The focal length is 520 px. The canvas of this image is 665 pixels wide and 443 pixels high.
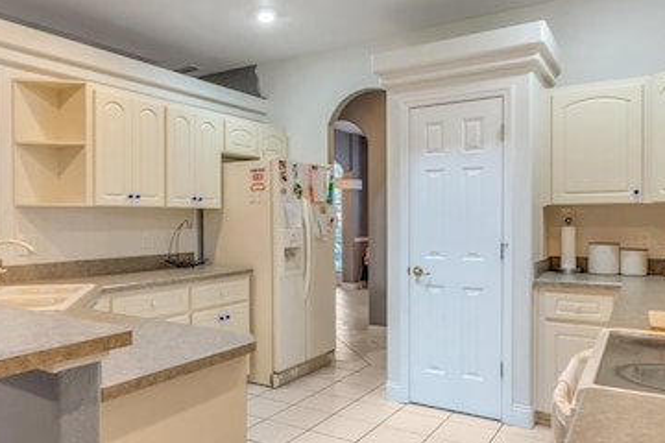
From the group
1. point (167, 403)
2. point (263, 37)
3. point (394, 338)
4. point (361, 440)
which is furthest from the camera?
point (263, 37)

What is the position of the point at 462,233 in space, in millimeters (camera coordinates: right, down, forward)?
(824, 80, 3445)

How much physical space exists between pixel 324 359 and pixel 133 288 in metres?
1.89

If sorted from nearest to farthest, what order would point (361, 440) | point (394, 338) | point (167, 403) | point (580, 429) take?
point (580, 429)
point (167, 403)
point (361, 440)
point (394, 338)

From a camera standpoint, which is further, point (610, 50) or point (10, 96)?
point (610, 50)

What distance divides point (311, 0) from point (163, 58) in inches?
73.3

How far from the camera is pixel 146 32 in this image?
4133 mm

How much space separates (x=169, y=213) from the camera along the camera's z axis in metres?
4.41

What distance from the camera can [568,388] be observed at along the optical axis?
150 cm

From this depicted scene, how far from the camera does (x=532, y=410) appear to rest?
3.26 metres

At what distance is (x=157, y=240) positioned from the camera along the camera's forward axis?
14.3 feet

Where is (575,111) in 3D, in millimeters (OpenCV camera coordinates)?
(1521, -694, 3464)

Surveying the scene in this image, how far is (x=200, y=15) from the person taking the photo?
3844 mm

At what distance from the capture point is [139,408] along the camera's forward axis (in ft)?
4.17

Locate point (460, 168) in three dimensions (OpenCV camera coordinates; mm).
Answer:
(813, -338, 3456)

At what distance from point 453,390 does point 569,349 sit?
2.52 feet

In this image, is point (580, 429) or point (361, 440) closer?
point (580, 429)

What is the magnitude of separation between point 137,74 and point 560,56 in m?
3.01

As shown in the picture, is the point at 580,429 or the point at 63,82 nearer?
the point at 580,429

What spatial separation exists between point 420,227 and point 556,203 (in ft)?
2.88

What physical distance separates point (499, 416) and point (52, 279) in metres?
3.08

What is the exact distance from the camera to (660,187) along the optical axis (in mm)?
3255

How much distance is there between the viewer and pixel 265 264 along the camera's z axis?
4.11 metres
